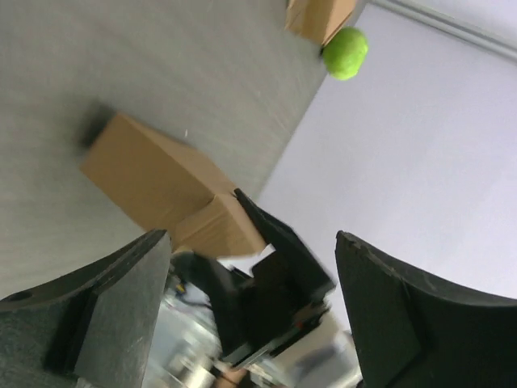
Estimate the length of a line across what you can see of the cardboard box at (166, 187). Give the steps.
Real span ≈ 14.1 cm
Edge pixels: (92, 147), (262, 239)
Span in the image = sqrt((262 - 92)^2 + (239 - 147)^2) = 193 px
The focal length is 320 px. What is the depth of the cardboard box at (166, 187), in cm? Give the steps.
Depth = focal length * real span / span in the image = 320 * 14.1 / 193 = 23.4 cm
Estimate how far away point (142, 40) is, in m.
0.230
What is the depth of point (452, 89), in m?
0.789
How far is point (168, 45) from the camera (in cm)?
25.6
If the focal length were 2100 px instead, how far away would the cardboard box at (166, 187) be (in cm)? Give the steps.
Depth = focal length * real span / span in the image = 2100 * 14.1 / 193 = 153.4 cm
